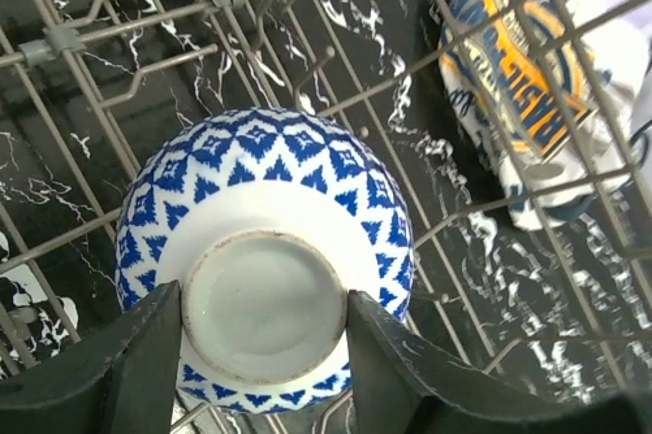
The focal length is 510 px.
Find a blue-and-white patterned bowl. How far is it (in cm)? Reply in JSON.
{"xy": [263, 212], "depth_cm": 14.7}
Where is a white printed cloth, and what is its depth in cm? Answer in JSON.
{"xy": [534, 89], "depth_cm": 44.5}
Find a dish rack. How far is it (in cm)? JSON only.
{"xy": [52, 43], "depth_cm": 24.7}
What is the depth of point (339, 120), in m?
0.38
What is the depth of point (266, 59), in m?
0.36
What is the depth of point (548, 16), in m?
0.44
